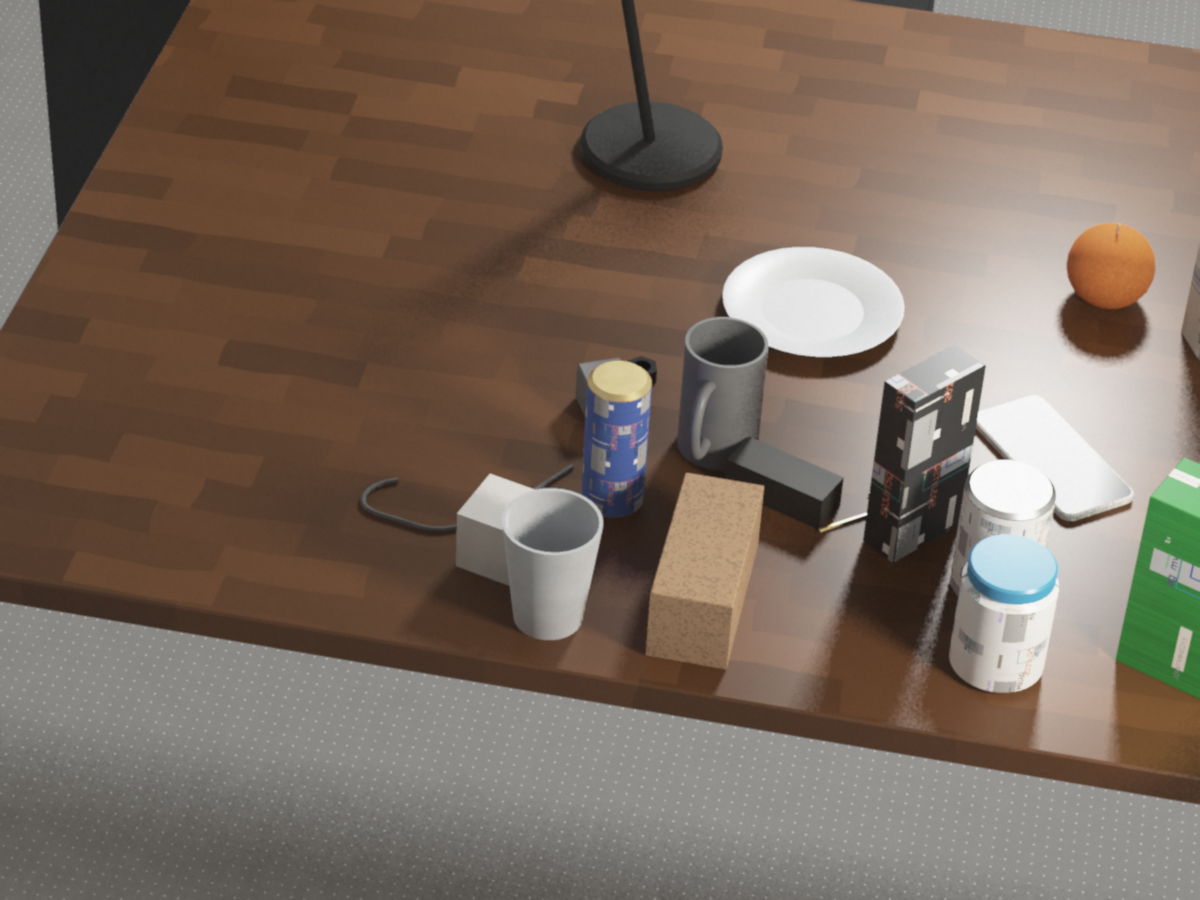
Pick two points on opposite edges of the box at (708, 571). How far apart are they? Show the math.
Physical span ≈ 7.3 cm
Endpoints: (660, 559), (748, 581)
Span in the image = √((748 − 660)² + (581 − 559)²) = 91 px
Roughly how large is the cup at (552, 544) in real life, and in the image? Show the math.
Physical span ≈ 12.2 cm
Endpoints: (552, 488), (552, 639)
Span in the image = 639 − 488 = 151 px
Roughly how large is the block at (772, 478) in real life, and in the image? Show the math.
Physical span ≈ 10.2 cm
Endpoints: (728, 459), (838, 506)
Span in the image = √((838 − 728)² + (506 − 459)²) = 120 px
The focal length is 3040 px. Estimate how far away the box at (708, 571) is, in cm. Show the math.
Distance = focal length × physical span ÷ span in the image = 3040 × 7.3 ÷ 91 = 243.9 cm
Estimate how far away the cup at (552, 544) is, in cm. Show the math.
Distance = focal length × physical span ÷ span in the image = 3040 × 12.2 ÷ 151 = 245.6 cm
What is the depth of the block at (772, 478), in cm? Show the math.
Distance = focal length × physical span ÷ span in the image = 3040 × 10.2 ÷ 120 = 258.4 cm
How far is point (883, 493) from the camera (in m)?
2.515
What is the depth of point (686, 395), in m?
2.601
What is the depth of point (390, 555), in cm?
252.3
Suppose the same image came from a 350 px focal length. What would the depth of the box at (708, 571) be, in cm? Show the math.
Distance = focal length × physical span ÷ span in the image = 350 × 7.3 ÷ 91 = 28.1 cm
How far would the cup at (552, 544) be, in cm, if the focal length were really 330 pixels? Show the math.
Distance = focal length × physical span ÷ span in the image = 330 × 12.2 ÷ 151 = 26.7 cm
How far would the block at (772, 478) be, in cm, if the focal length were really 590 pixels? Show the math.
Distance = focal length × physical span ÷ span in the image = 590 × 10.2 ÷ 120 = 50.1 cm
